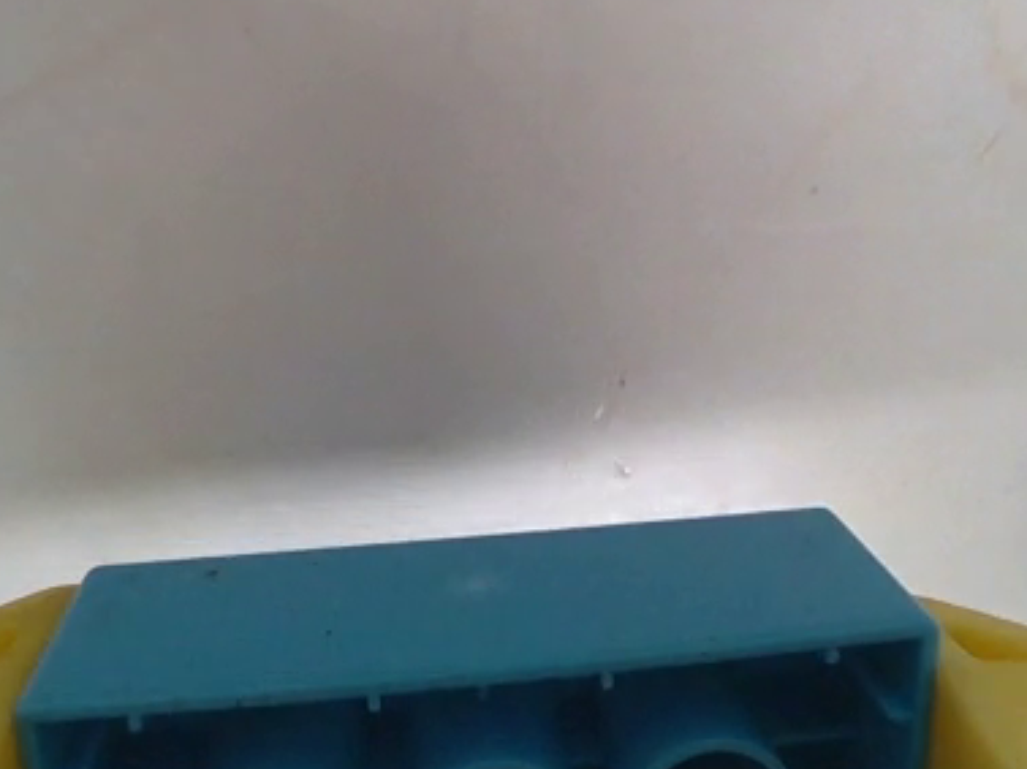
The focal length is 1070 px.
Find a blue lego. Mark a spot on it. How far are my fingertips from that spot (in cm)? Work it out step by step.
Where the fingertips would meet: pixel (492, 657), depth ≈ 9.4 cm
Blue lego: pixel (639, 716), depth ≈ 8.0 cm
Forward = object depth − fingertip depth = 8.0 − 9.4 = -1.4 cm
Right of the fingertips ≈ 1.1 cm
Down from the fingertips ≈ -0.1 cm
Distance = √(forward² + right² + down²) = √((-1.4)² + 1.1² + (-0.1)²) = 1.8 cm
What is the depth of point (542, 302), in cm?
13.6
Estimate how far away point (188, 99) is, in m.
0.128
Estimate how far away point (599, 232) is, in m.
0.136
